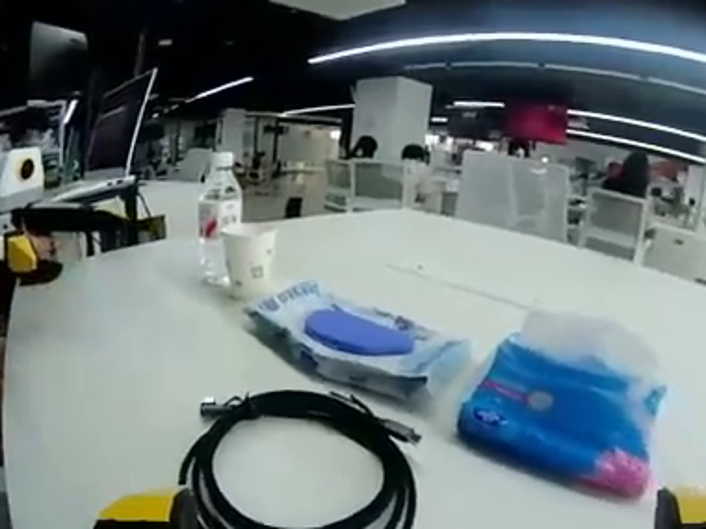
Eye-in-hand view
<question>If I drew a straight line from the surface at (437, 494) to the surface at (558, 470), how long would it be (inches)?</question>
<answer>3.1</answer>
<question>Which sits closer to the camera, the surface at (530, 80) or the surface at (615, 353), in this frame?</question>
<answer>surface at (615, 353)</answer>
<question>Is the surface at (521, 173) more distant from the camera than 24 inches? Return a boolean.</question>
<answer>true</answer>
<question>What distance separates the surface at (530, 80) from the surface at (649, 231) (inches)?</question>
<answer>116.1</answer>
